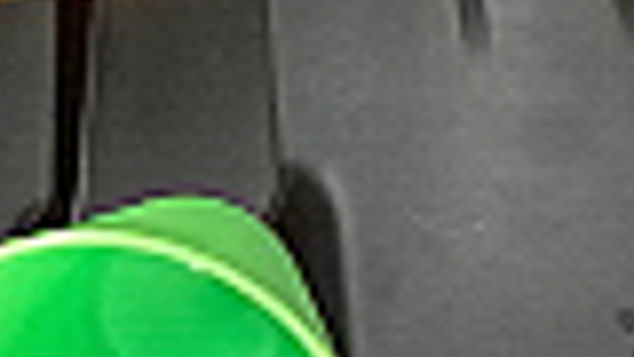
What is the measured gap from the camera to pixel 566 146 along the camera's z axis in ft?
1.346

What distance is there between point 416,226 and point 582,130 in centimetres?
10.5

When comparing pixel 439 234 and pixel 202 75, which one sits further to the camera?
pixel 202 75

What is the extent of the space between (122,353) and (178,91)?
38.7 cm

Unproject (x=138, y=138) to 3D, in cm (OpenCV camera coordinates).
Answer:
(-14.2, -3.1, 55.7)

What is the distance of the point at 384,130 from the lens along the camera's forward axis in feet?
1.458

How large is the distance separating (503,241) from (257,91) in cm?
20.2

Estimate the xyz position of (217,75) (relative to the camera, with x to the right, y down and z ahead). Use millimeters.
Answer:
(-76, -79, 538)

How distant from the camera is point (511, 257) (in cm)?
41.2

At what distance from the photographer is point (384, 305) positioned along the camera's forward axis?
428 mm

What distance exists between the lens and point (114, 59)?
58.9 cm

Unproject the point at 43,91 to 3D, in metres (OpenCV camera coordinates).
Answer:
(-0.221, -0.070, 0.556)

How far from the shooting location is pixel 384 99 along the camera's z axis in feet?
1.468

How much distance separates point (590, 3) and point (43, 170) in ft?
1.307

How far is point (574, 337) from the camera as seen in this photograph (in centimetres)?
39.4

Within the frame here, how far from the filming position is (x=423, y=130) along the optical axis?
1.435 ft

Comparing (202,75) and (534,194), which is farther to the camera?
(202,75)

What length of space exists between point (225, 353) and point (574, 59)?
0.301 m

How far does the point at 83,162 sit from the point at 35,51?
101mm

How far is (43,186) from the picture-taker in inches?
21.25

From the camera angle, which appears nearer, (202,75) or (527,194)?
(527,194)
